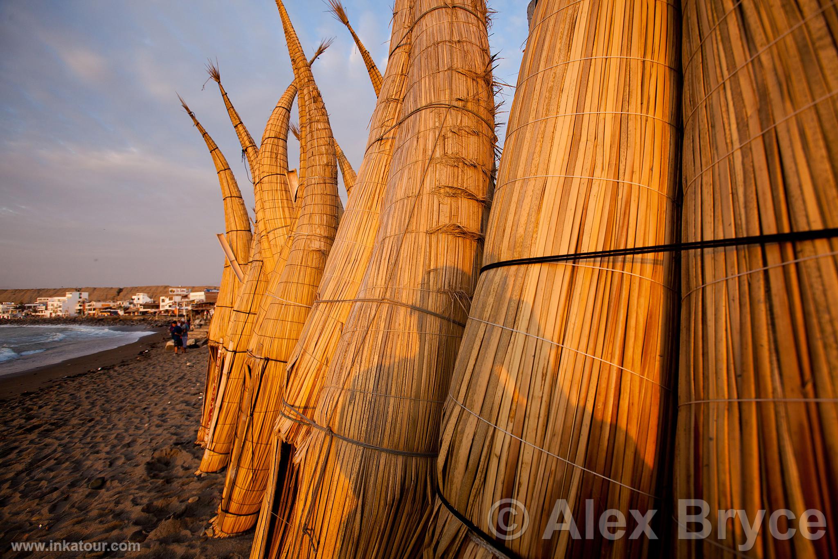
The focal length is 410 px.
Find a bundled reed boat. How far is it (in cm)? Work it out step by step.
Position in the image: (239, 327)
Edge pixels: (215, 65), (222, 467)
Apparent size = √((222 - 215)² + (467 - 65)²) = 402 px
Physical size ≈ 355.0 cm
Depth = focal length · physical size / apparent size = 410 · 355.0 / 402 = 362.1 cm
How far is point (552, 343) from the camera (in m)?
1.34
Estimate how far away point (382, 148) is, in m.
2.38
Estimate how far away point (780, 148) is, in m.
1.15
